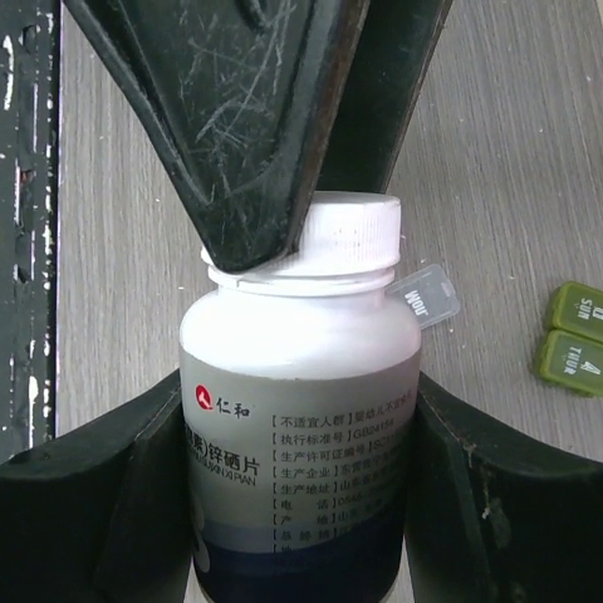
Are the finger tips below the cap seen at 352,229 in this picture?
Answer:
Yes
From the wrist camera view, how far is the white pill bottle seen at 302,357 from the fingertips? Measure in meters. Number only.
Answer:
0.06
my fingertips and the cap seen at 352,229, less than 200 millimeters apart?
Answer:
Yes
